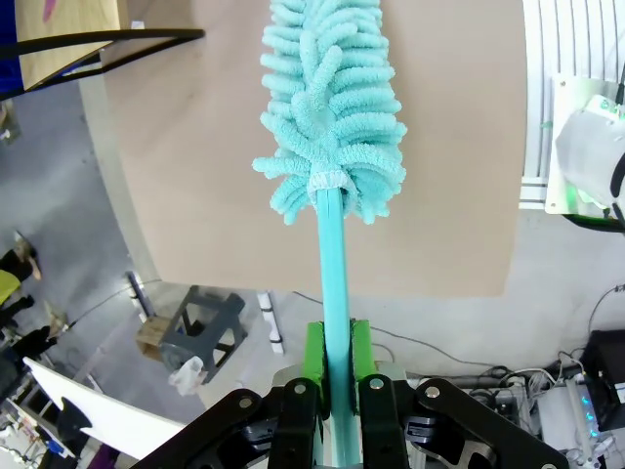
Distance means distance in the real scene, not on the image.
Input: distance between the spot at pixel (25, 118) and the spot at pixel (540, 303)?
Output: 3117mm
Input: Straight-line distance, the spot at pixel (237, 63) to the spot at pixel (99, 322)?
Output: 2782mm
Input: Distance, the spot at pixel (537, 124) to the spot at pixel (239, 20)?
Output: 473mm
